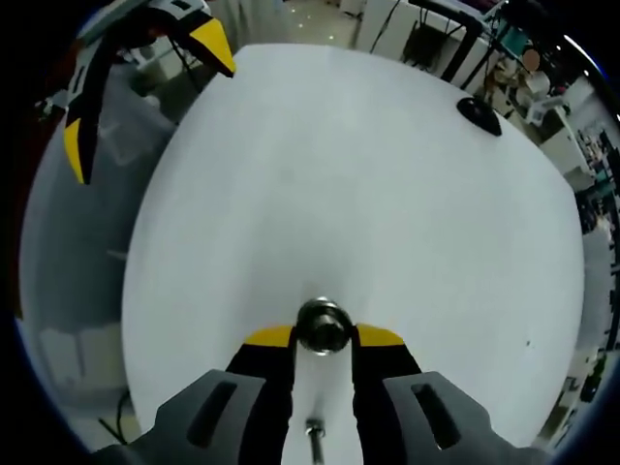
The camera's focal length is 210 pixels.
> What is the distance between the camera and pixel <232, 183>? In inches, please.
Approx. 7.3 in
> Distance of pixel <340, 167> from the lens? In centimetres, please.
Approx. 19.5 cm
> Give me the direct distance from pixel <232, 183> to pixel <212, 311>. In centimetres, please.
Approx. 12.2 cm
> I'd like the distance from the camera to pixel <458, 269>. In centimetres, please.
Approx. 17.9 cm
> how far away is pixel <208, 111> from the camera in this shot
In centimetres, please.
Approx. 20.7 cm
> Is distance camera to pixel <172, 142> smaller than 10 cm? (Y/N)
N
